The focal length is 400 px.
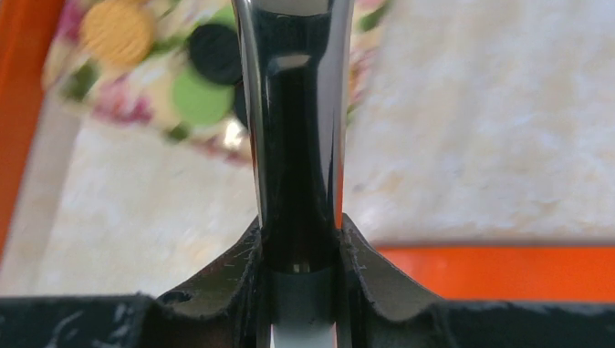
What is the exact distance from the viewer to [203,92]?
0.946 feet

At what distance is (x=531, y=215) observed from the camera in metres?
0.329

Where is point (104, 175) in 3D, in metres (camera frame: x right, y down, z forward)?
(-0.151, 0.001, 0.296)

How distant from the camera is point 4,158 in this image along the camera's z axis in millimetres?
260

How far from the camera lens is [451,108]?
318 mm

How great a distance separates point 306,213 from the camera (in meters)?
0.103

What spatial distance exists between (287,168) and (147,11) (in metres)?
0.249

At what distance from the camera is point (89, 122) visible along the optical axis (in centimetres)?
29.2

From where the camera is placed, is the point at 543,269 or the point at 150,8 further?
the point at 543,269

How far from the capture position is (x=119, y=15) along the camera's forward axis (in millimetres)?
277

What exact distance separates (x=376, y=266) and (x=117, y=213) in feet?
0.851

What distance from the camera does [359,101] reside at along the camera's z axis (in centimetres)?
31.0

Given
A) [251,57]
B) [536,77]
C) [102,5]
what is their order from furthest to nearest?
[536,77]
[102,5]
[251,57]

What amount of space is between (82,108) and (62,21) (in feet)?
0.201

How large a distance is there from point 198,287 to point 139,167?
0.243 meters

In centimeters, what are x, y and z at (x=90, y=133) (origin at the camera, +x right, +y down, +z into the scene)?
(-16.0, -3.0, 29.3)

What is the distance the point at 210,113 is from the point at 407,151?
0.512ft

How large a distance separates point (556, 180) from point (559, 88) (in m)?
0.079

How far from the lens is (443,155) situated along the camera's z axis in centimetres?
31.9

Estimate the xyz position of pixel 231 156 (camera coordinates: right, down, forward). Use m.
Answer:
(-0.057, -0.014, 0.299)

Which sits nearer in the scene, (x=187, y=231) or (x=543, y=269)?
(x=187, y=231)

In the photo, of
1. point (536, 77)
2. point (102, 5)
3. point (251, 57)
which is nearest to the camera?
point (251, 57)

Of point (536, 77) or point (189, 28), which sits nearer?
point (189, 28)
